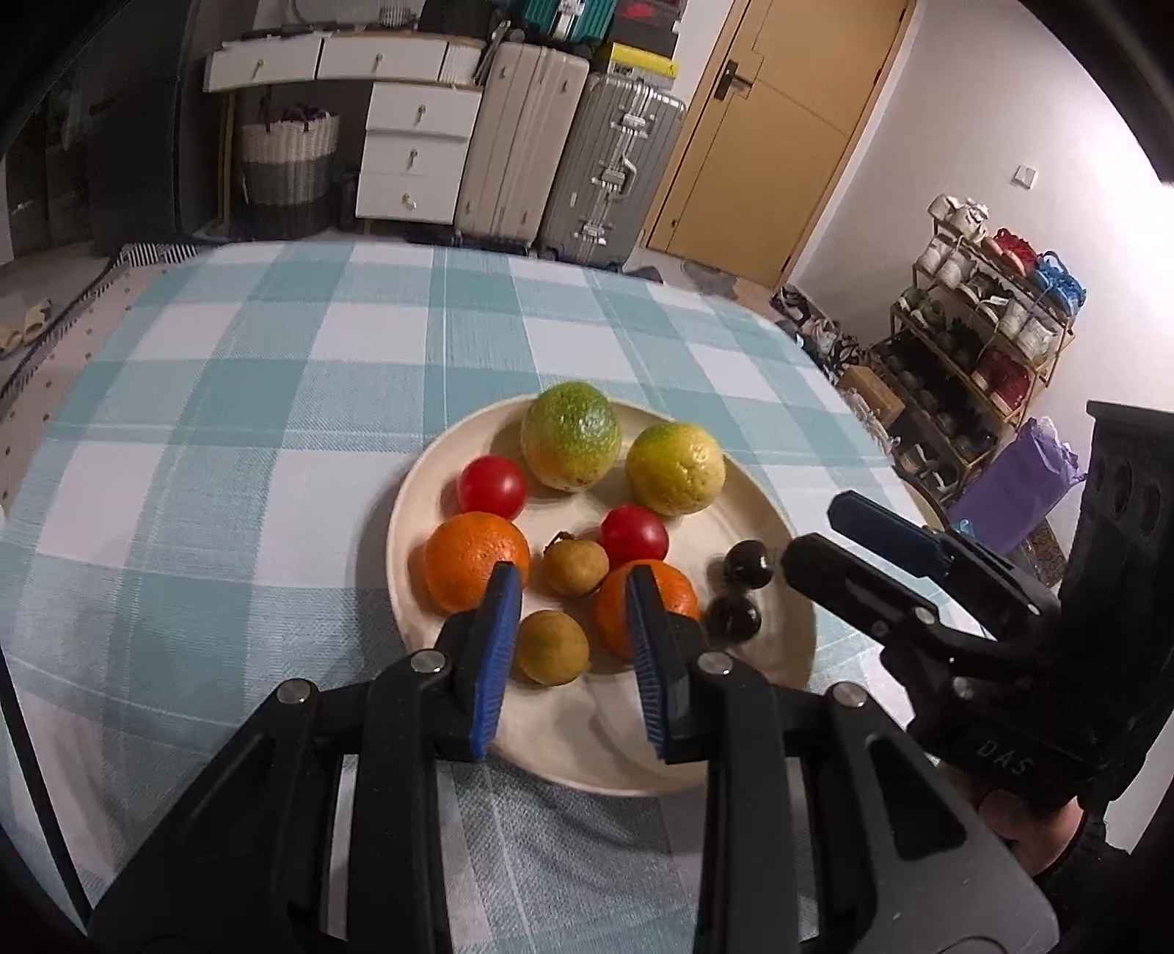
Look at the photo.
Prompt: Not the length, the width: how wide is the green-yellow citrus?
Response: 0.048m

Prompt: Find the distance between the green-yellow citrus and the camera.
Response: 0.197m

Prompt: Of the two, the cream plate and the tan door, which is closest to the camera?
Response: the cream plate

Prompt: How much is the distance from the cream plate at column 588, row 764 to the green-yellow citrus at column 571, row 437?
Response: 0.134m

